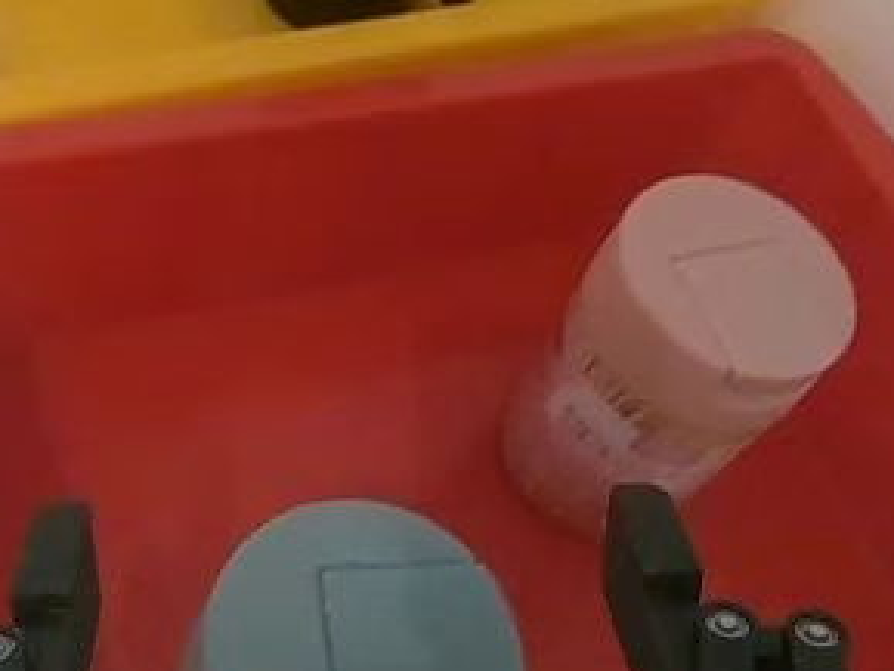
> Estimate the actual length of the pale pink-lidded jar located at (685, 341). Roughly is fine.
87 mm
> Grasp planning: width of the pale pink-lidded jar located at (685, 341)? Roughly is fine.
46 mm
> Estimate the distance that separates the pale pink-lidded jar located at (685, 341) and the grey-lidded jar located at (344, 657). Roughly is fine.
91 mm
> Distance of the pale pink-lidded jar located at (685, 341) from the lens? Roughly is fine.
225 mm
